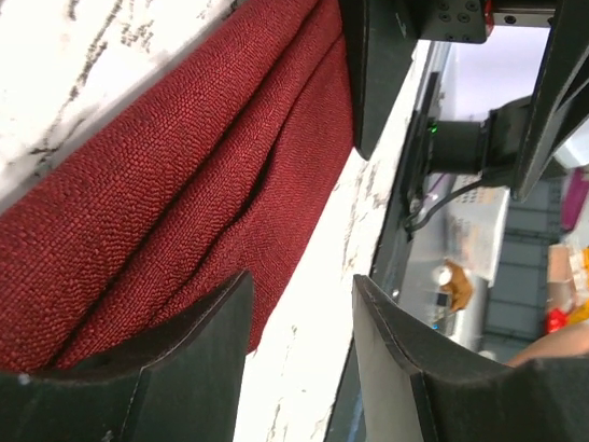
Give the depth of the surface at (117, 102) relative to the camera. (Unit: centimeters) Roughly is fine. Say it as you would aloud.
eleven centimetres

Which sits in front relative to the camera, the surface at (503, 13) or the surface at (212, 275)?
the surface at (212, 275)

What's the distance from my viewpoint to the surface at (577, 275), in centimeters? Roughly is fine. Say it as you would aloud.
two hundred nine centimetres

Which is the more faraway one, the surface at (458, 363) or the surface at (57, 152)?
the surface at (57, 152)

Is it more than 10 centimetres from the camera to the surface at (422, 406)?
no

